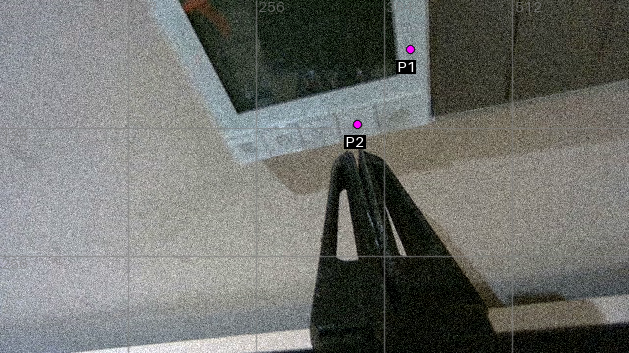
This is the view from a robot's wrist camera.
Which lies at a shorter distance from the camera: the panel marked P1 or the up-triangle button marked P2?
The panel
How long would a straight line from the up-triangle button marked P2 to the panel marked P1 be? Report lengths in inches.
About 1.3 inches
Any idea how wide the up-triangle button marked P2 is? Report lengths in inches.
About 0.6 inches
